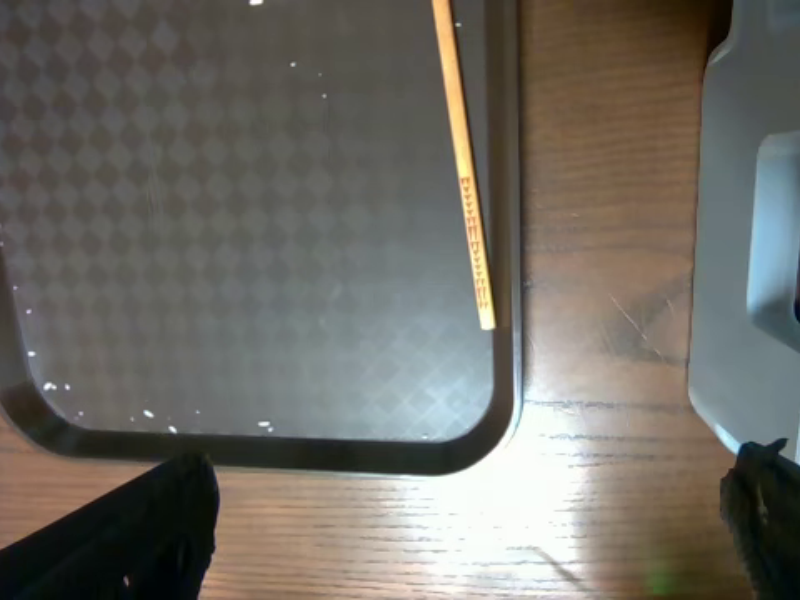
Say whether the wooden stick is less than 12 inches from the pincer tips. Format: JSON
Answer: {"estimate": true}
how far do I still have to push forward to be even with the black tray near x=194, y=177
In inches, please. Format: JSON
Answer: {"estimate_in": 7.8}
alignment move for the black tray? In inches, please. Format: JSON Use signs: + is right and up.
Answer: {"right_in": -5.3, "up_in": 0.6}
